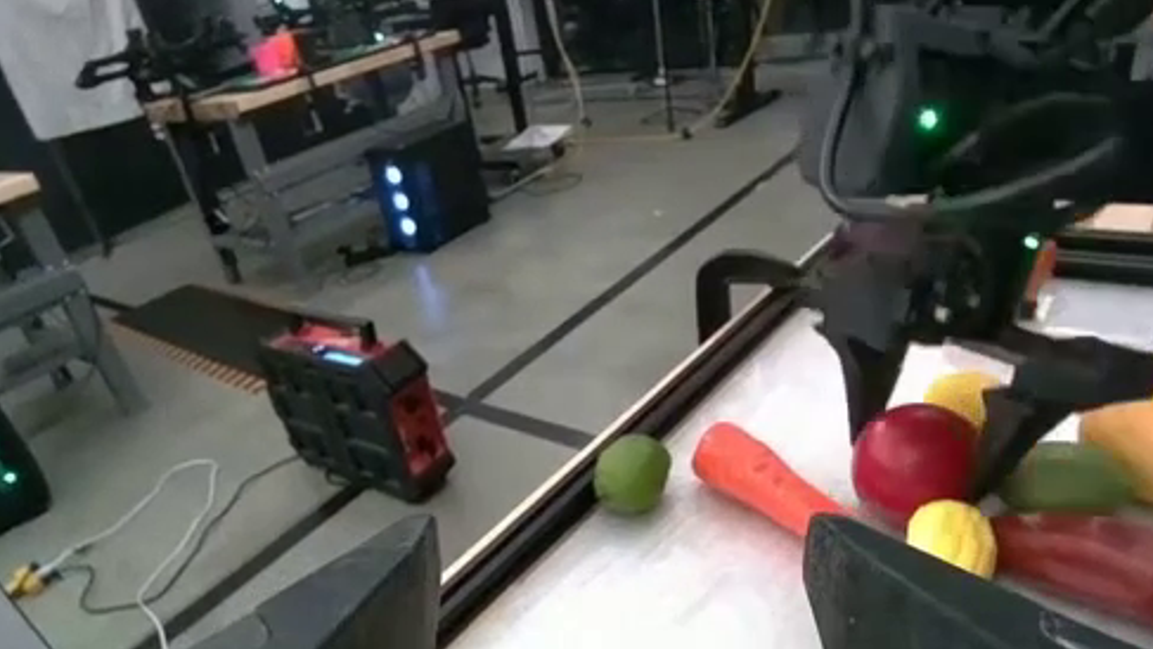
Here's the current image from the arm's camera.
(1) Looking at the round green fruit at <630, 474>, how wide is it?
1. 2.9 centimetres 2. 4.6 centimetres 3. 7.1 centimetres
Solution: 2
